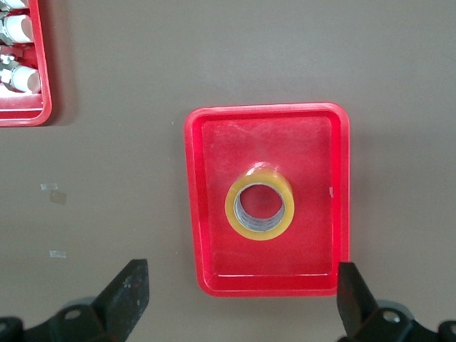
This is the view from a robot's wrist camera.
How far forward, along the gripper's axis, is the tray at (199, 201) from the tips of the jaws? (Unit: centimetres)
38.4 cm in the pointing direction.
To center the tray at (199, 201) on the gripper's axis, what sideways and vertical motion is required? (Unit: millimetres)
Move 101 mm to the left and 69 mm down.
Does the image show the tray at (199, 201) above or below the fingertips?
The tray at (199, 201) appears above the fingertips in the image.
